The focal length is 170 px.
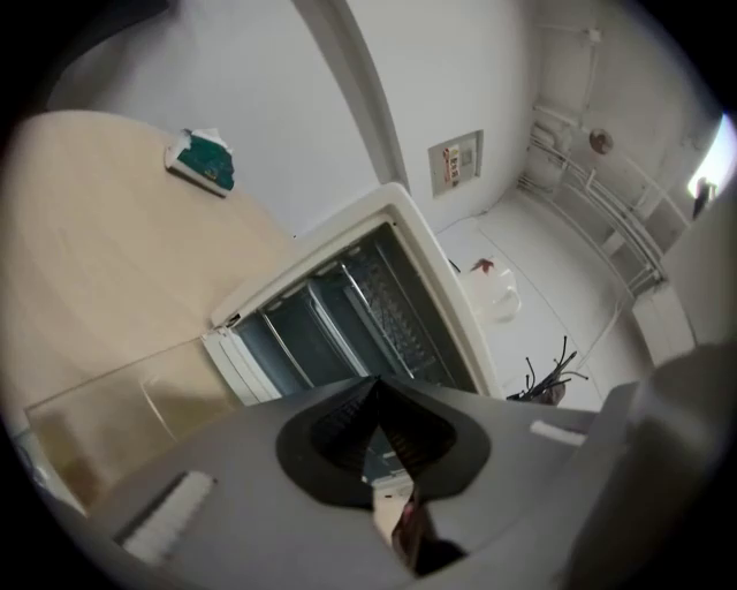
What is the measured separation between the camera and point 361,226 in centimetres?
14.6

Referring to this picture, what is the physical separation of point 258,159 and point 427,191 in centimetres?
115.8

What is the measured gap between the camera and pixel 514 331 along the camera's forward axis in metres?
1.159

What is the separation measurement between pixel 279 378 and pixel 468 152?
5.607 feet

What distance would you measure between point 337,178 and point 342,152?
0.537ft

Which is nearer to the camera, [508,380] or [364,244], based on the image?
[364,244]

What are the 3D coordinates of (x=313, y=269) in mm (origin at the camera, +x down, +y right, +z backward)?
(-25, -57, -165)

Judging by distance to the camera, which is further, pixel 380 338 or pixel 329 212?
pixel 329 212

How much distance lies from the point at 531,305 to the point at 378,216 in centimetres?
170.6

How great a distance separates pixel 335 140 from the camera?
2.583ft

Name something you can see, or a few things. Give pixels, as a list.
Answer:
- wire rack (396, 303)

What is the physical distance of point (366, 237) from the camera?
0.164 m

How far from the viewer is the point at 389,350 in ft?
0.615

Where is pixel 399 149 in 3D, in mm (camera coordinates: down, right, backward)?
(-874, 161, -857)

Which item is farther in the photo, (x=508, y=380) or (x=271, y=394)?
(x=508, y=380)

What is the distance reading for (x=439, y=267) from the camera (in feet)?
0.476

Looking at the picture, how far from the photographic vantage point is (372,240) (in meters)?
0.170

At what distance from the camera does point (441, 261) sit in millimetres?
144
